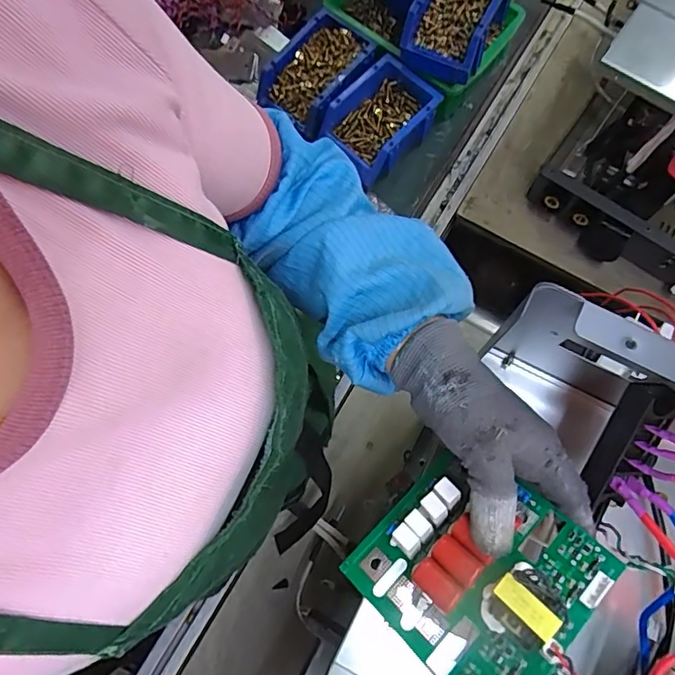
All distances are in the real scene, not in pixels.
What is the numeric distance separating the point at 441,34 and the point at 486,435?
618mm

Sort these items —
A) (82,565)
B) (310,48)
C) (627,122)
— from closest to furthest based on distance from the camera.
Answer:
(82,565) → (627,122) → (310,48)

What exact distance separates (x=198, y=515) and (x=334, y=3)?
748mm

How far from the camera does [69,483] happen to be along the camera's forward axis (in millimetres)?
207

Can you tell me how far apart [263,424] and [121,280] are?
0.108 metres

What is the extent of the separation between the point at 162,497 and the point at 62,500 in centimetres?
4.3

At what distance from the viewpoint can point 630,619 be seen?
1.319ft

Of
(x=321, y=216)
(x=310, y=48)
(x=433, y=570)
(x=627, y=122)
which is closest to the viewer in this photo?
(x=433, y=570)

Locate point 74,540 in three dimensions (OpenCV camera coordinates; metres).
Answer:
(-0.105, 0.082, 0.214)

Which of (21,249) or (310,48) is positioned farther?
(310,48)

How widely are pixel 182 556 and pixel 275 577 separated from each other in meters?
0.429

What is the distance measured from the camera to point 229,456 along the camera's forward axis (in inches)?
10.38

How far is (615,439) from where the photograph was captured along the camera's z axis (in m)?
0.287

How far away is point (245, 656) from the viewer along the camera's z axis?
24.17 inches

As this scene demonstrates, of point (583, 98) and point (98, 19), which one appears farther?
point (583, 98)

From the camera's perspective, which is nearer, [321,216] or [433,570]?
[433,570]

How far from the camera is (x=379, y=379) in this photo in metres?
0.359

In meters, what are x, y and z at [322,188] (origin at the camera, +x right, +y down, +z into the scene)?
(-0.009, -0.104, 0.357)

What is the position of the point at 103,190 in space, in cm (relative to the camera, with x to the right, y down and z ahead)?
(-8.8, -5.6, 20.1)

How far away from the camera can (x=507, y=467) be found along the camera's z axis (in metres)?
0.267

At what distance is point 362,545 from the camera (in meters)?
0.314

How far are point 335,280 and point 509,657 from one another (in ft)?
0.773

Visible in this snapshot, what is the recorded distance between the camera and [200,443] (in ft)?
0.817
